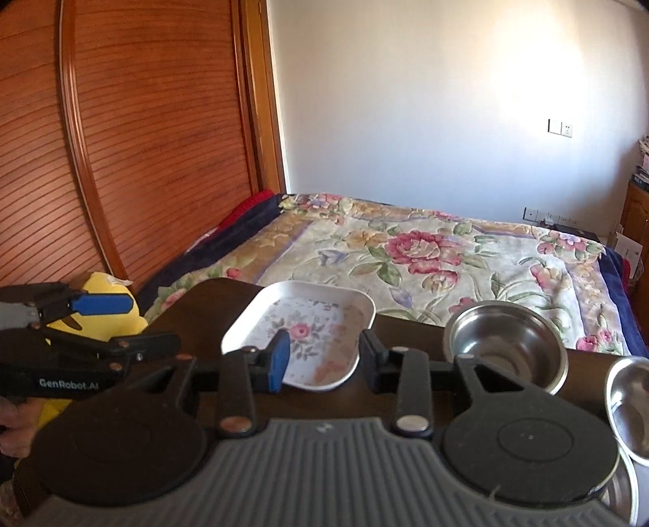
Point to a round steel bowl, then give the depth in centimetres. (507, 345), 27 cm
I want the one farther from the camera, pixel (319, 88) or pixel (151, 84). pixel (319, 88)
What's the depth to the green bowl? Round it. No green bowl in view, so I can't say.
What distance is pixel (293, 137) from the camera at? Round it. 208 cm
What's the z-distance of the square floral plate from the camera? Round it. 33 cm
